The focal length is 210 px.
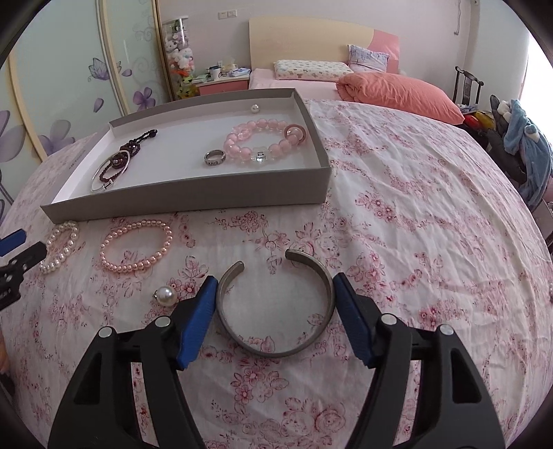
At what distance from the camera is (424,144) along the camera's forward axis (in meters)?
0.235

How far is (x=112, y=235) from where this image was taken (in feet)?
0.463

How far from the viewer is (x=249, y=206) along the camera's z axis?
0.525 ft

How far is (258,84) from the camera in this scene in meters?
1.305

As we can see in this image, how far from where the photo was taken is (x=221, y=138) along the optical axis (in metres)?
0.230

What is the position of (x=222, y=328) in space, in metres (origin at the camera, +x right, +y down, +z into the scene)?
(-0.030, 0.059, 0.107)

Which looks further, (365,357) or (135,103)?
(135,103)

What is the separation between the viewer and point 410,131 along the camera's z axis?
10.30 inches

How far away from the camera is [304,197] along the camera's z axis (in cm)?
15.4

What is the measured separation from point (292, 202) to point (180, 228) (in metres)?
0.088

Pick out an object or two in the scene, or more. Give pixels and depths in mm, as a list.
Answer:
- metal cuff [275, 304]: 116 mm
- tray [187, 199]: 148 mm

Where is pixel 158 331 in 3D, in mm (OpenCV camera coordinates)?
(-45, 41, 65)

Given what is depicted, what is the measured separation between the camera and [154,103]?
148.4cm

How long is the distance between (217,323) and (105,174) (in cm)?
24.5

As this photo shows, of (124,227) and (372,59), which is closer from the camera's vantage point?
(124,227)

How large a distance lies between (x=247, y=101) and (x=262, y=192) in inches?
8.00

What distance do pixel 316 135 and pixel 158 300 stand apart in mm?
173
